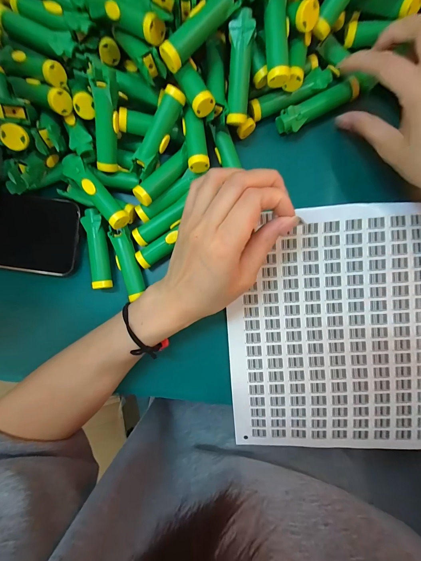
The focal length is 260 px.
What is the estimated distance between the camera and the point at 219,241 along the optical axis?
183mm

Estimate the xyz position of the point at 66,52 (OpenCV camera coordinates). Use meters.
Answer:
(-0.130, -0.206, 0.237)

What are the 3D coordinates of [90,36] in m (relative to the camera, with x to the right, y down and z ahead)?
(-0.114, -0.230, 0.248)

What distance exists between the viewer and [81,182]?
244 millimetres

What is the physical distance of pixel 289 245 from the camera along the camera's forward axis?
0.254 metres

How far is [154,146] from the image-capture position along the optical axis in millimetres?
243

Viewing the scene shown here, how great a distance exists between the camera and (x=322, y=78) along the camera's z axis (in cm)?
25.2

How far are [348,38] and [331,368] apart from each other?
1.036ft

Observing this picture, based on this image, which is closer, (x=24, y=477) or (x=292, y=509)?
(x=24, y=477)

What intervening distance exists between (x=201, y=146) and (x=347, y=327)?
0.221m

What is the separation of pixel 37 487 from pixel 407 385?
32.7cm

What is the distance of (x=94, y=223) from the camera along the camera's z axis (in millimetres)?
267

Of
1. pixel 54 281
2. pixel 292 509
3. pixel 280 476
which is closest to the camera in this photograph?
pixel 292 509

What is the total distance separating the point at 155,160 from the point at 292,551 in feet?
1.116

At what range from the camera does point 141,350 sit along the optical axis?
223mm

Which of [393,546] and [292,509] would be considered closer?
[393,546]

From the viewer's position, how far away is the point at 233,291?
21.3 centimetres

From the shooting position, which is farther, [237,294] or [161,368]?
[161,368]

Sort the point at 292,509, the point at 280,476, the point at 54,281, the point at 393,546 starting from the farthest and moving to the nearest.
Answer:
the point at 54,281, the point at 280,476, the point at 292,509, the point at 393,546

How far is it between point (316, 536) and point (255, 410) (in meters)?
0.100

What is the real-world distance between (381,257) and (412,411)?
15.4 cm

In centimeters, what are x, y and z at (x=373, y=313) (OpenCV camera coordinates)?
(15.6, 3.1, 25.1)

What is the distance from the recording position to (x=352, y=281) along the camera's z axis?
0.826 feet
